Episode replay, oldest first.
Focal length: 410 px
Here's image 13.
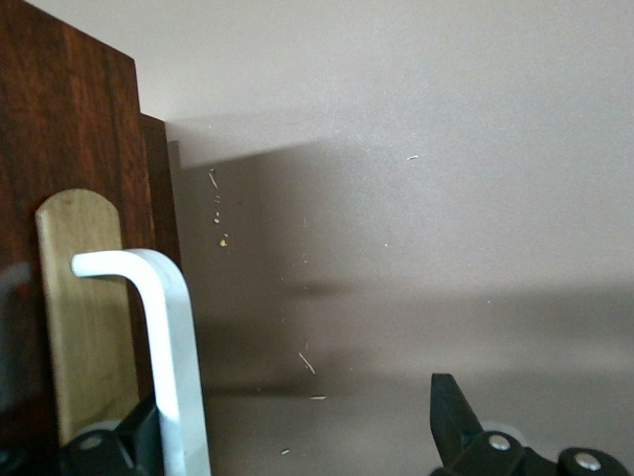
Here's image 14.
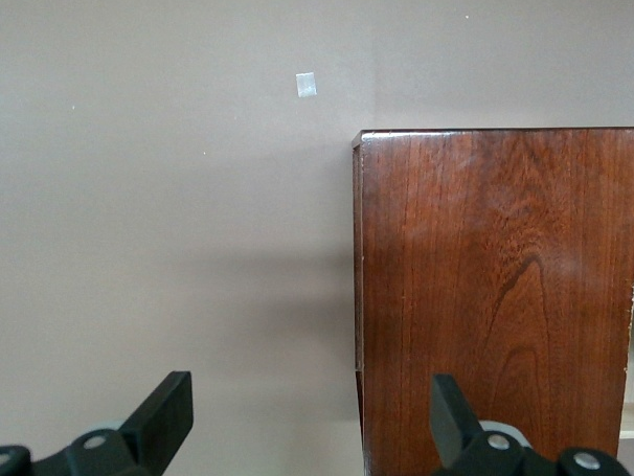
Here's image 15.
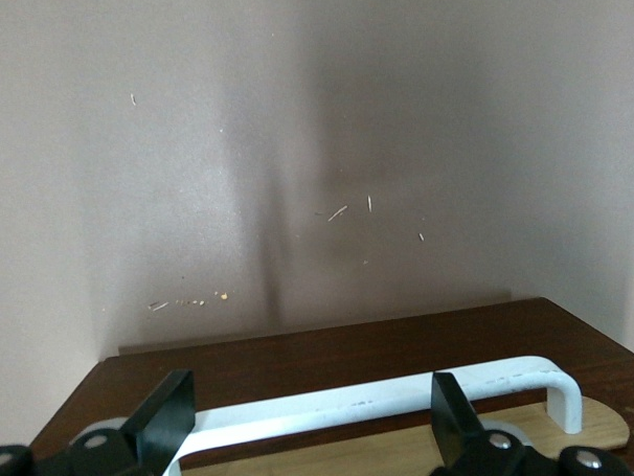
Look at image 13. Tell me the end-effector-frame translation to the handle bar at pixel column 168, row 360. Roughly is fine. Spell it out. forty-one millimetres left, then twenty-six millimetres up, then forty millimetres back
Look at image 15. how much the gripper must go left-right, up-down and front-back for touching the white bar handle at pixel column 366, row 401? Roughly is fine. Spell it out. twenty-two millimetres right, then eight millimetres down, then zero millimetres back
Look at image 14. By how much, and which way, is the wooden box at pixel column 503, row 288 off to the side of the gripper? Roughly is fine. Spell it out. one hundred sixty-three millimetres right
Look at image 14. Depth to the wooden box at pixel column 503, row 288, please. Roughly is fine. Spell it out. three hundred seventy-three millimetres
